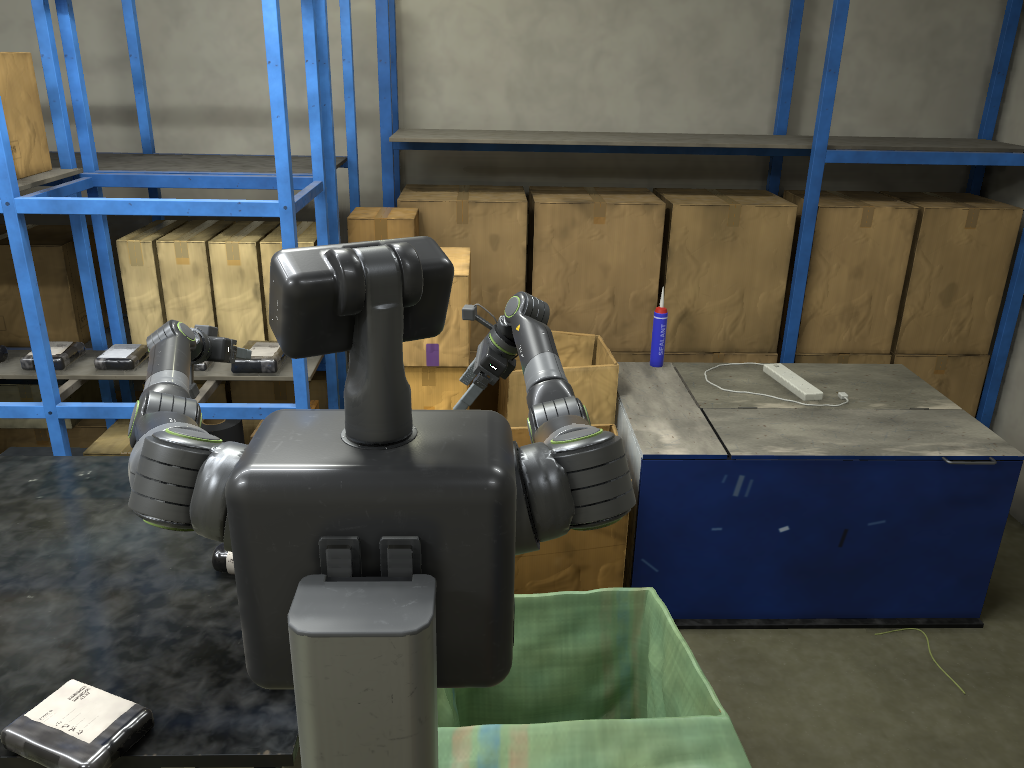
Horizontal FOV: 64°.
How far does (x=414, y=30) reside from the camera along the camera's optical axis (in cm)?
366.4

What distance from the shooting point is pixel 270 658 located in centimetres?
86.5

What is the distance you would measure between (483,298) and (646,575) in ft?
4.551

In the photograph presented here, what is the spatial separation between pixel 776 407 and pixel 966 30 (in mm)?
2099

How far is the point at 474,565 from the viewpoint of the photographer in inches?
32.72

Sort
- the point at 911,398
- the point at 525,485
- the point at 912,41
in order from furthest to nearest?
the point at 912,41 > the point at 911,398 > the point at 525,485

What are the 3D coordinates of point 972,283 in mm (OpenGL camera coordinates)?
(2023, 441, -3629)

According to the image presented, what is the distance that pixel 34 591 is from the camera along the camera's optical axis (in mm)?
1798

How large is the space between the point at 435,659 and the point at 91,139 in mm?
2825

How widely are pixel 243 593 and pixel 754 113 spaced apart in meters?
3.624

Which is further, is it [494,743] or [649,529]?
[649,529]

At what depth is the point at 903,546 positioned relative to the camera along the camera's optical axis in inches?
112.96

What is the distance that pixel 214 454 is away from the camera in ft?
2.977

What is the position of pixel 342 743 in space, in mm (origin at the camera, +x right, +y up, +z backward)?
(-159, -337, -775)

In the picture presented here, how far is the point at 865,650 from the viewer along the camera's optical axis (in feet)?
9.351

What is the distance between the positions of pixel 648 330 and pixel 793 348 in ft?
2.134

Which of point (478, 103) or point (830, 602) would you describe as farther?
point (478, 103)

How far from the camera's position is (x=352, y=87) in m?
3.425

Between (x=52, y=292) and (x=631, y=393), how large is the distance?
2.315 metres

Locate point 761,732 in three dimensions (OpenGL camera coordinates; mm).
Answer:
(753, -1052, -2493)

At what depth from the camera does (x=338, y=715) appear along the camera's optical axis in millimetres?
762

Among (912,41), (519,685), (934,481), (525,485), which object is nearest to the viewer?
(525,485)

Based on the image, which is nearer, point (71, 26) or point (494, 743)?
point (494, 743)
